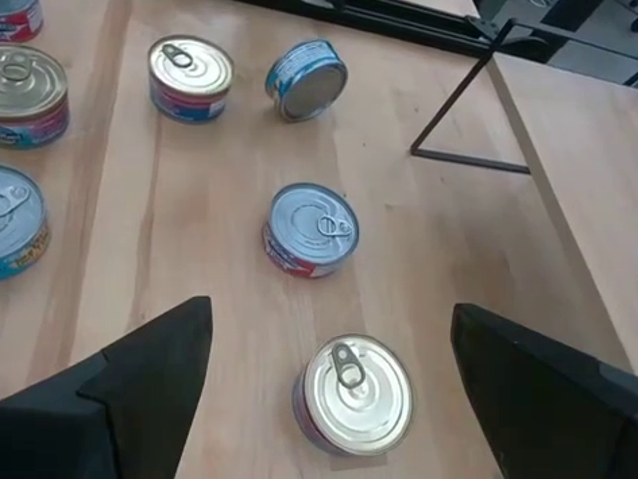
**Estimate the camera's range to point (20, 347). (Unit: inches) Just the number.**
11.4

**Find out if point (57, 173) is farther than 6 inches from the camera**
Yep

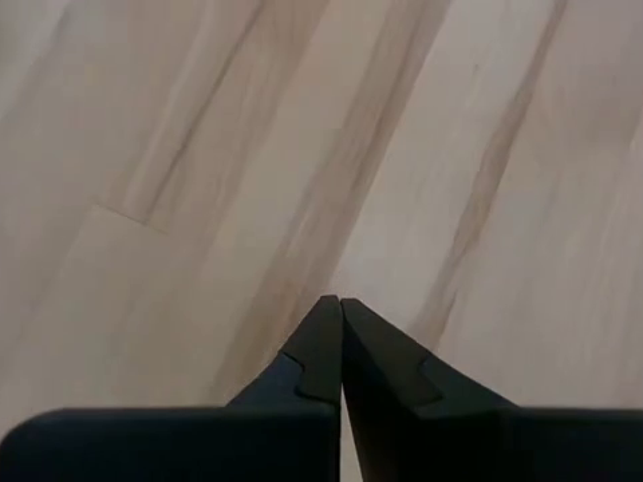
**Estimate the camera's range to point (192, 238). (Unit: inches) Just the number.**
6.3

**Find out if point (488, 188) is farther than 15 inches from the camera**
Nope

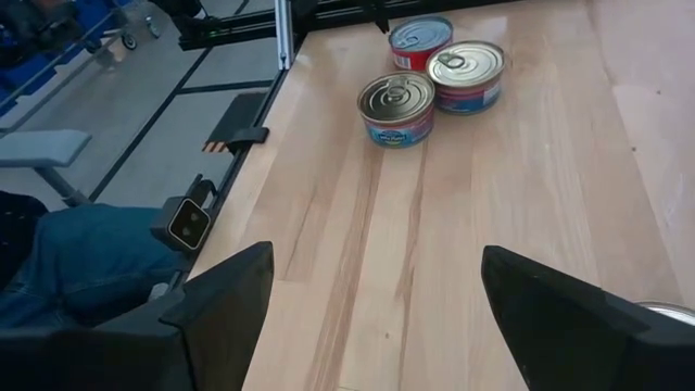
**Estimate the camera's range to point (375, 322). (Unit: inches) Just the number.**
11.3

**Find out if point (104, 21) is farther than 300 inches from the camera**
Nope

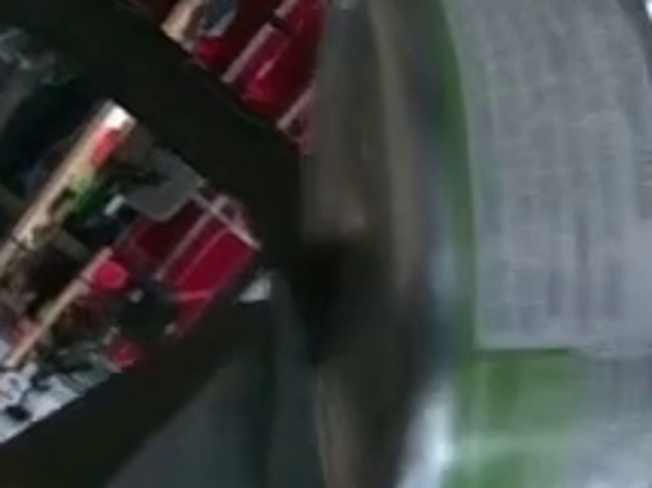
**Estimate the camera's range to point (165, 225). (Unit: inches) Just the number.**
169.6

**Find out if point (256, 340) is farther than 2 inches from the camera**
Yep

